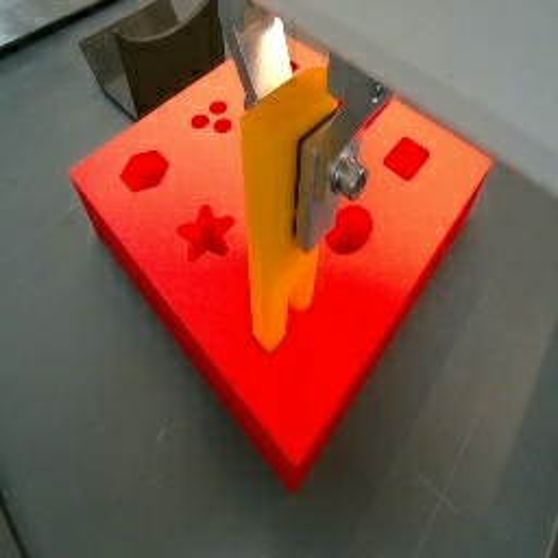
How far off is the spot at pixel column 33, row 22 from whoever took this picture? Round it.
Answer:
44 centimeters
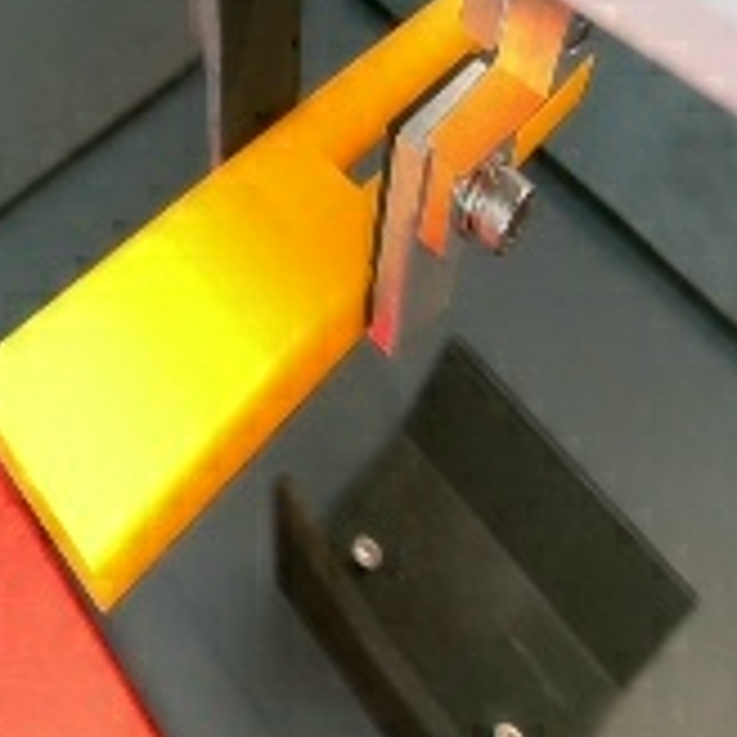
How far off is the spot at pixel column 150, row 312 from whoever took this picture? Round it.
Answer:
12 centimeters
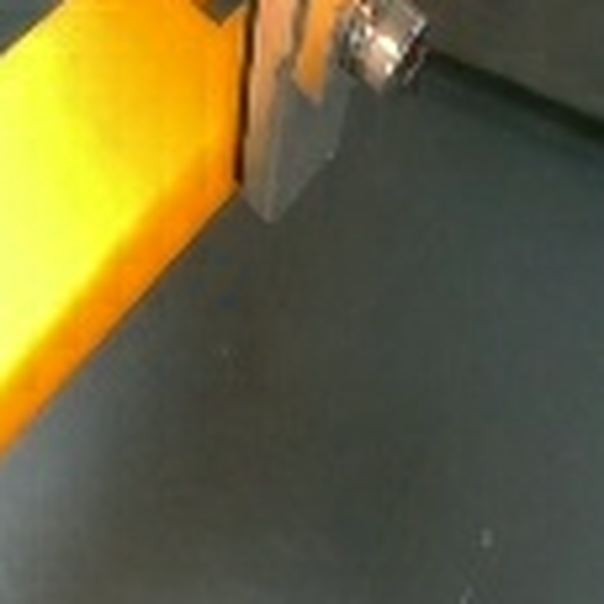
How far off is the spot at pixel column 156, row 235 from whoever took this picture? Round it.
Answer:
12 centimeters
